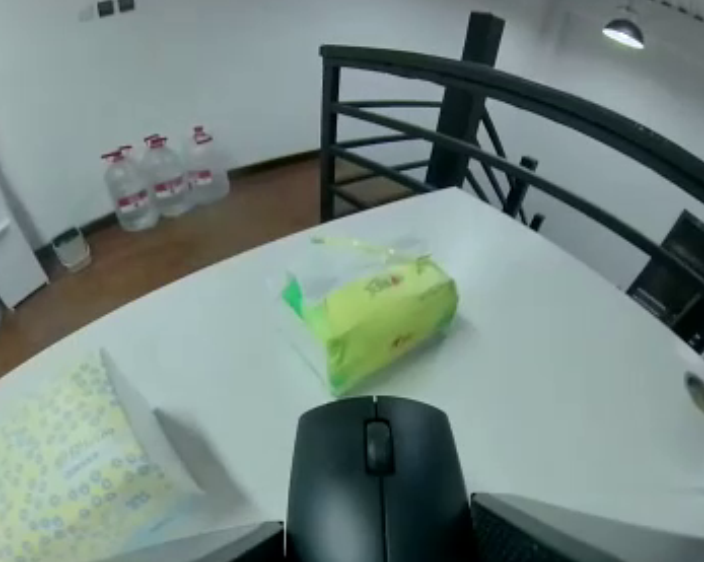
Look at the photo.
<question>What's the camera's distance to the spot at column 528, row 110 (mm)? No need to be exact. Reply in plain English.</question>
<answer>Somewhere near 716 mm.</answer>
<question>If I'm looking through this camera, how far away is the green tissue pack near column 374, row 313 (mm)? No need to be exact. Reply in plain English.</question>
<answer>223 mm or so.</answer>
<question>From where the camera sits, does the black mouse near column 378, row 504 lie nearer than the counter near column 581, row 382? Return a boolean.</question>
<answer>true</answer>
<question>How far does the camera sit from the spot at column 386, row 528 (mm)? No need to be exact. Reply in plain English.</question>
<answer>Its depth is about 74 mm.</answer>
